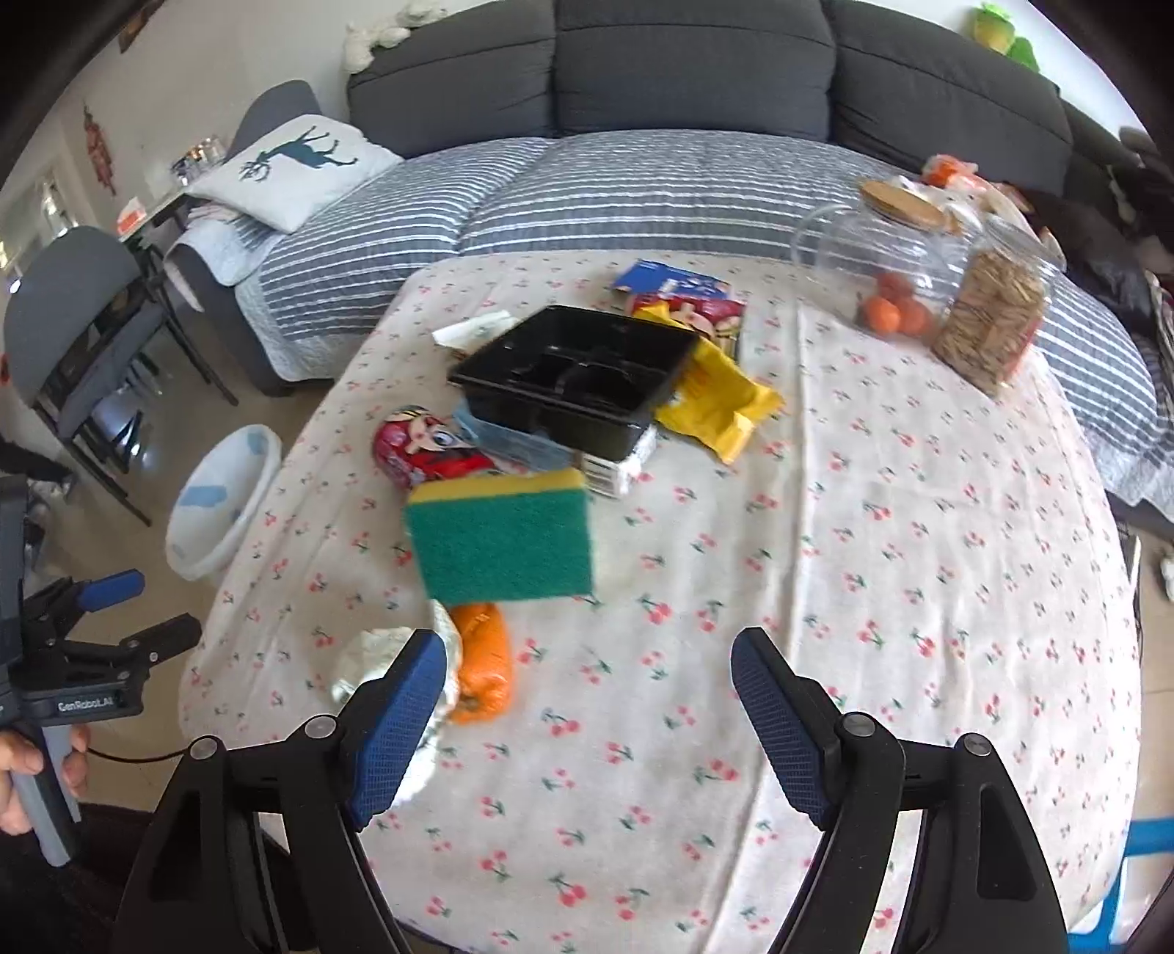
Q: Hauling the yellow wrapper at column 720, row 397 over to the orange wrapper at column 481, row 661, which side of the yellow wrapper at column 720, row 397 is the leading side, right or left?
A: Left
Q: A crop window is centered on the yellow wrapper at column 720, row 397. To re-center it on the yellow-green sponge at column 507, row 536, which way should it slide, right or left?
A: Left
